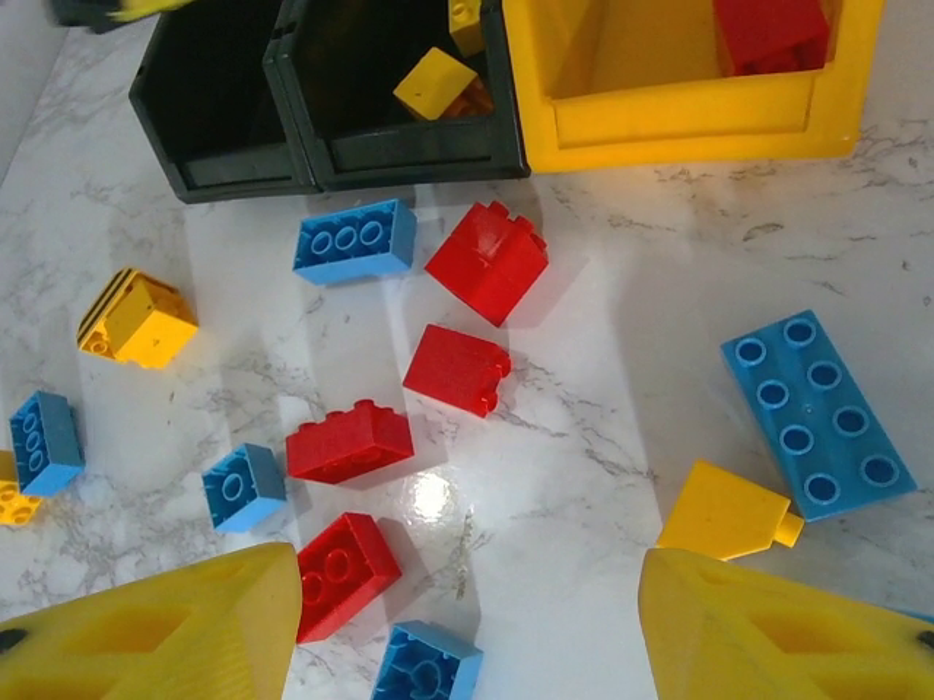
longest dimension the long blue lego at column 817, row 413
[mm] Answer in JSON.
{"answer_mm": 62}

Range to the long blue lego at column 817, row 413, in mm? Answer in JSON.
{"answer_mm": 182}

